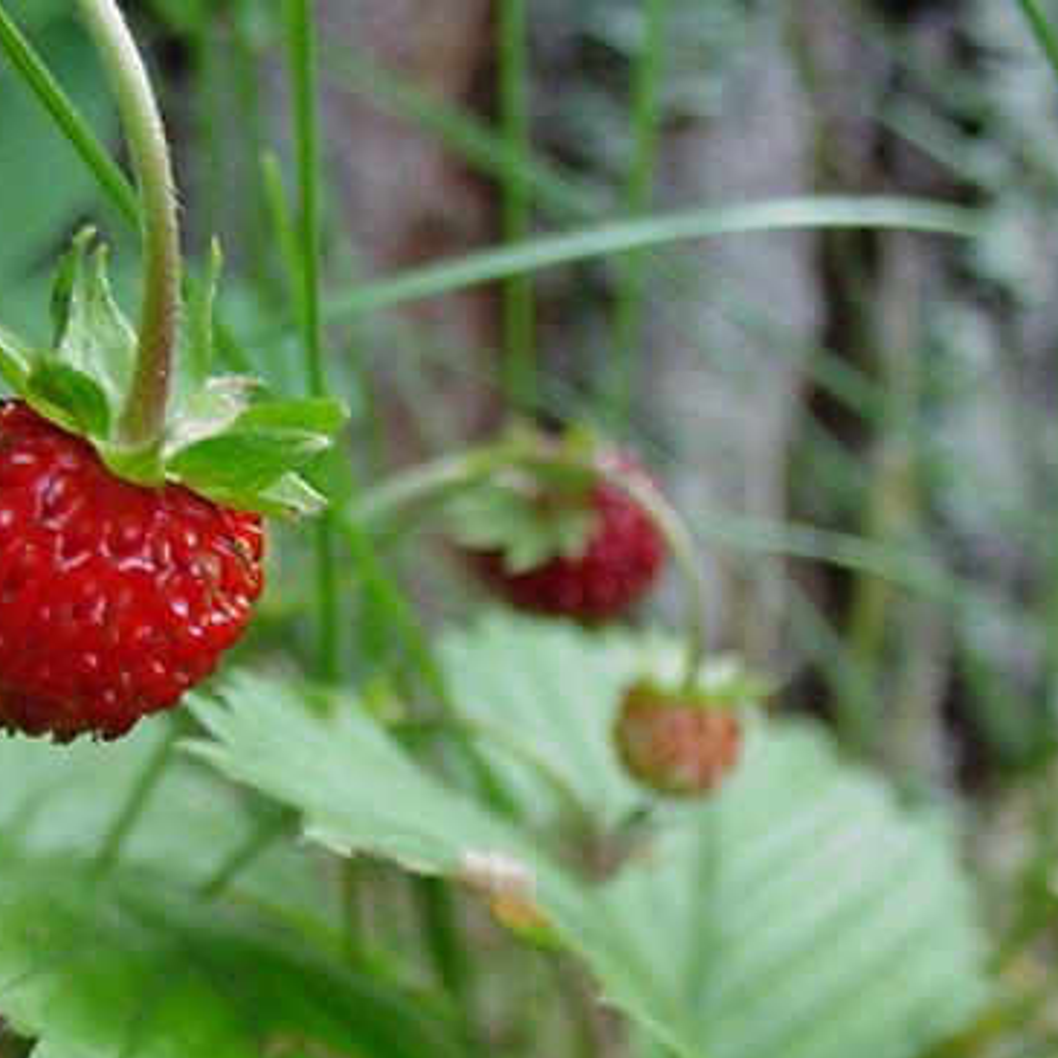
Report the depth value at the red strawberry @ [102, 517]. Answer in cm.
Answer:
11.3
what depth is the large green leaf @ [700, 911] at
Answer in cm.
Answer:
17.9
